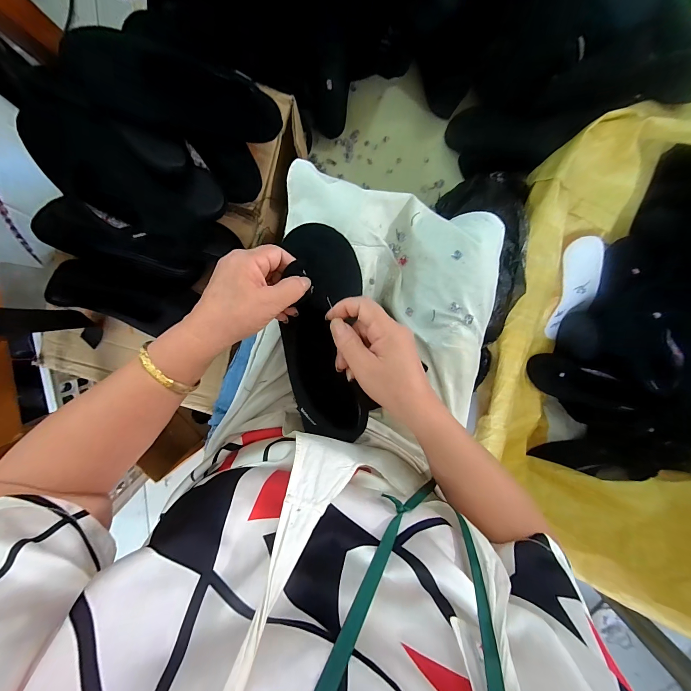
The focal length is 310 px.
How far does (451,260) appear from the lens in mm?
401

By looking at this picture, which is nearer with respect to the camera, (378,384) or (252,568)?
(252,568)

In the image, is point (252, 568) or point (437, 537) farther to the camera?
point (437, 537)

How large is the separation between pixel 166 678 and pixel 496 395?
0.629 metres

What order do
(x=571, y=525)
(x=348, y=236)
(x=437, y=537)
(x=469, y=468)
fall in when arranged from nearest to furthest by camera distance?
(x=437, y=537), (x=469, y=468), (x=348, y=236), (x=571, y=525)

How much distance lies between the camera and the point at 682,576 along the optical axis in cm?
64.0

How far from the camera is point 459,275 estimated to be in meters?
0.399

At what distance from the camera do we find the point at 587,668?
20.5 cm

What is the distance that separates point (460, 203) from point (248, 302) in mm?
528

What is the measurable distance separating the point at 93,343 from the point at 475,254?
626mm

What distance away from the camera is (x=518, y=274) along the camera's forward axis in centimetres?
46.3

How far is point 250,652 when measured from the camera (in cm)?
14.9

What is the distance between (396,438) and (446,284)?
8.26 inches

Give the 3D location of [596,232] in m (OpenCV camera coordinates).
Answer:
(0.529, -0.239, 0.661)

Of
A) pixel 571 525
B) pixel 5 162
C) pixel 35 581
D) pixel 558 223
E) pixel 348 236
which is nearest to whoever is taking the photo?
pixel 35 581

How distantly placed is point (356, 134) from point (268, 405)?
0.718m

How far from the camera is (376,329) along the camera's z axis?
0.948 ft

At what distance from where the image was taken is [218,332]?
267 mm

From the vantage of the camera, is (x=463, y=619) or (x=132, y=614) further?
(x=463, y=619)

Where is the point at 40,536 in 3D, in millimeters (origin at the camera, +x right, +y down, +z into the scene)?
(-199, 125, 205)

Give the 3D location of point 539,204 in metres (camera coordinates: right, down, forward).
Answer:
(0.360, -0.262, 0.582)

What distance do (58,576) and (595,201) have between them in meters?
0.920

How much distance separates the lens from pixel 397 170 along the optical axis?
793 millimetres
